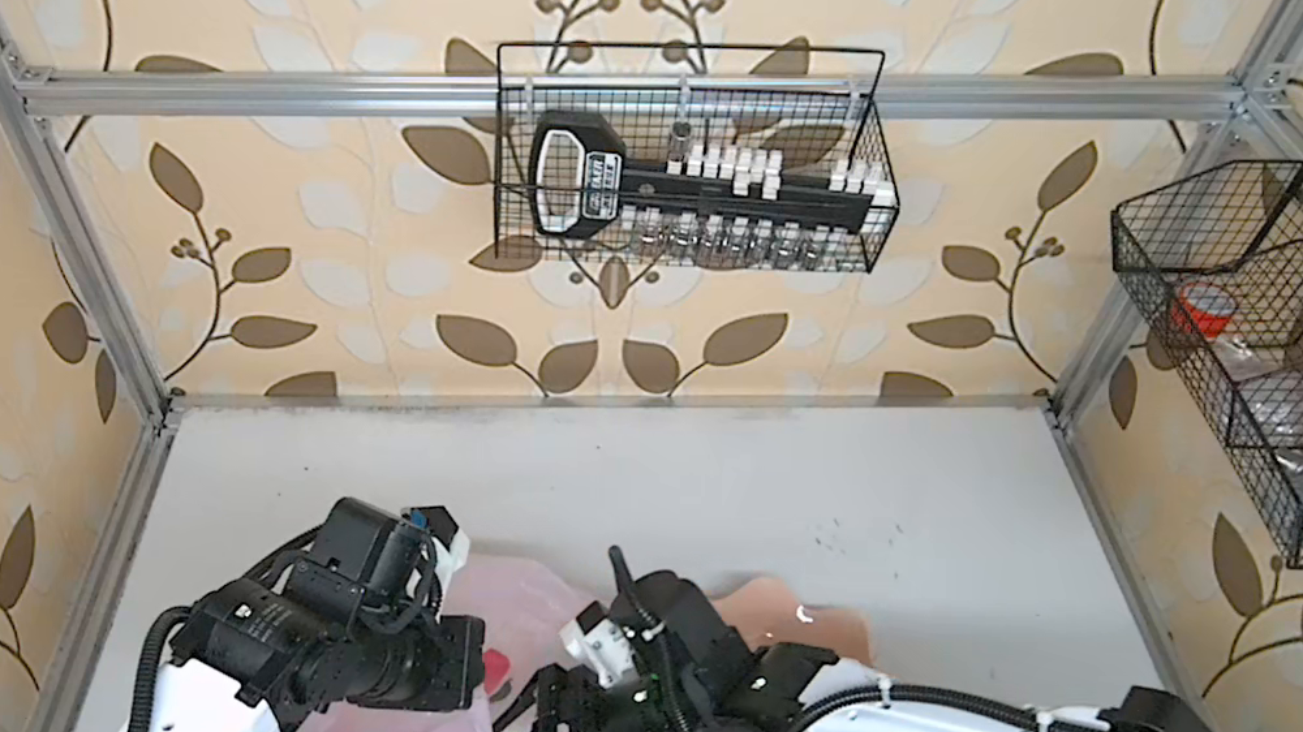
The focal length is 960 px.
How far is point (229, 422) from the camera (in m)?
1.216
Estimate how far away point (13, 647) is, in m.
0.977
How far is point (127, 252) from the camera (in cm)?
109.5
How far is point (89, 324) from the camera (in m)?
1.132
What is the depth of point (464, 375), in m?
1.234
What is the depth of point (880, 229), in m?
0.862
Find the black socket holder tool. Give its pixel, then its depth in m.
(583, 177), 0.852 m
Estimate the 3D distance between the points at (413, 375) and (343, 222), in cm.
23.3
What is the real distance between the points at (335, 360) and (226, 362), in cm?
14.3
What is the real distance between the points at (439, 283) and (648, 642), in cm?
61.2
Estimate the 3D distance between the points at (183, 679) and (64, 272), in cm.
75.5
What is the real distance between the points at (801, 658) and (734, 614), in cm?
36.0
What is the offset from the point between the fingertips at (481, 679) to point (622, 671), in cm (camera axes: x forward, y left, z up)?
2.2, -11.4, 0.2
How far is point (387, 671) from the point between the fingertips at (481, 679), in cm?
15.3
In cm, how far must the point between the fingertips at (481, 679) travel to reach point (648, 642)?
17.0
